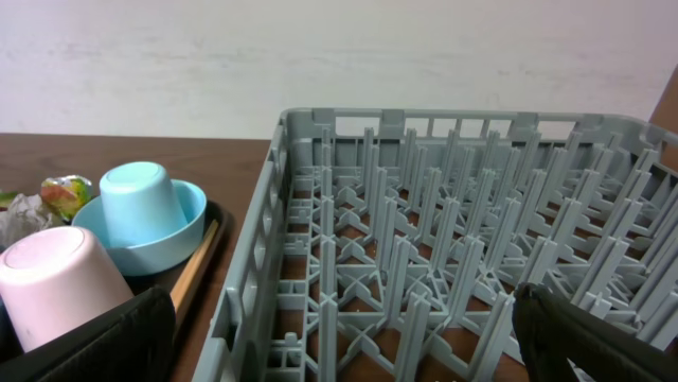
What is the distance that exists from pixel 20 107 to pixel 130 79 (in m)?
0.21

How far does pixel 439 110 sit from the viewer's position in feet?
1.43

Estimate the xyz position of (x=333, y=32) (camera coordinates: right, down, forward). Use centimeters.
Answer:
(-0.4, -23.5, 51.3)

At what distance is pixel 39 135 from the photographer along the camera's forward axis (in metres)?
0.60

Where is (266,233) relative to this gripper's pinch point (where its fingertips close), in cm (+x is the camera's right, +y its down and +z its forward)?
(-5.3, -0.1, 16.8)

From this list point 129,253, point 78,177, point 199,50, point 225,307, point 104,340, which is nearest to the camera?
point 104,340

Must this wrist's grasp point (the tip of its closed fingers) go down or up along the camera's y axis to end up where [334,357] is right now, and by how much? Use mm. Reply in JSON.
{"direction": "down", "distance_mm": 69}

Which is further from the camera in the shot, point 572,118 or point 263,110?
point 263,110

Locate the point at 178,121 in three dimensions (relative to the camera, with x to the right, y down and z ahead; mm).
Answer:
(-270, -117, 588)

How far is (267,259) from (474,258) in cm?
15.3

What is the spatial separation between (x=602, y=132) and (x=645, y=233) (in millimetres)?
135

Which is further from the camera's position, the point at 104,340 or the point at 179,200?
the point at 179,200

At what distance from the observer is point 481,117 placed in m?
0.43

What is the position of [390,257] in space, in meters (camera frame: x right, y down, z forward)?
(0.049, 0.061, 0.308)

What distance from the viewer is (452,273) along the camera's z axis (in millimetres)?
323

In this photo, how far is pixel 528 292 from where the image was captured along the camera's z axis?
88 mm

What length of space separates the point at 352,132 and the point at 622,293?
13.69 inches

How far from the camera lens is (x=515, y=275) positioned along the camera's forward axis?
32.6cm

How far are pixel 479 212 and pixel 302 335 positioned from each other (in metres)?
0.21

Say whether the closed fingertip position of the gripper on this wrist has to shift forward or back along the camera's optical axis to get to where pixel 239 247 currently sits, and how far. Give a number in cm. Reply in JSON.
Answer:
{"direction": "forward", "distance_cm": 11.9}

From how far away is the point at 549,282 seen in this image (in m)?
0.31

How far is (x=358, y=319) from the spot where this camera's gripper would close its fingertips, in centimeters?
18.5

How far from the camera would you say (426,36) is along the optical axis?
51.5 cm

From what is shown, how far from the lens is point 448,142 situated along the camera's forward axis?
425 millimetres

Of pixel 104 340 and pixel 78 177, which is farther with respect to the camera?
pixel 78 177

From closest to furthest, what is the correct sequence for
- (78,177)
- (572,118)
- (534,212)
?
(78,177) → (534,212) → (572,118)

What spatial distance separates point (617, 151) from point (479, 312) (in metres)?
0.34
